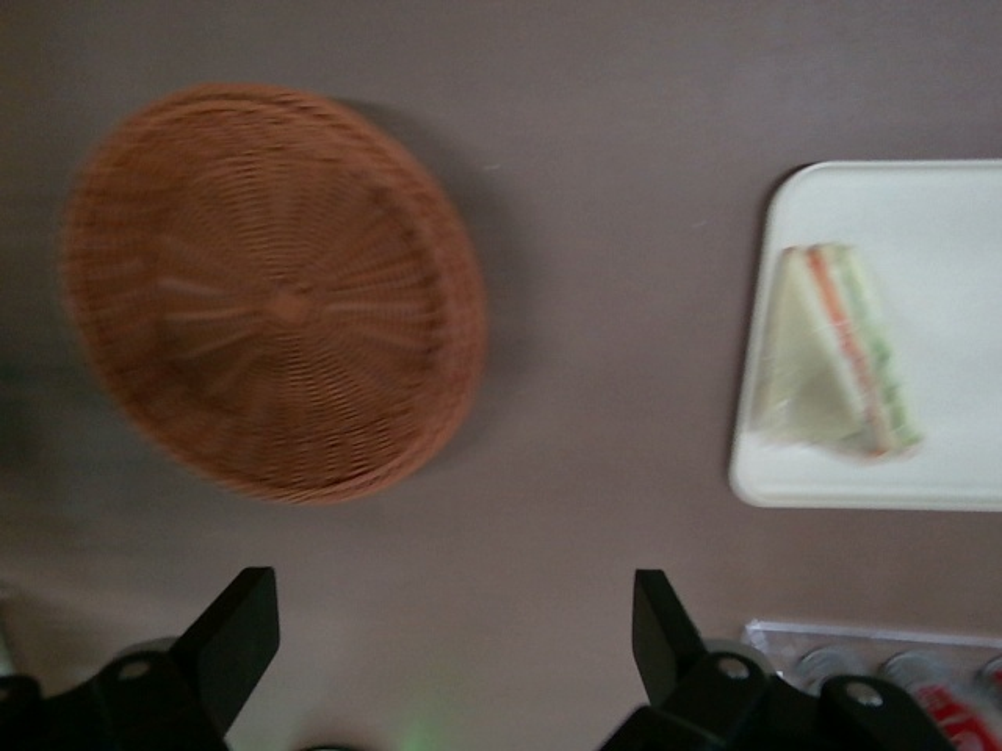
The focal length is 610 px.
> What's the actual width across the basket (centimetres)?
29.1 cm
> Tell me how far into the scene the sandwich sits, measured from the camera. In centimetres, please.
44.8 cm
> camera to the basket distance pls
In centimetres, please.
45.0 cm
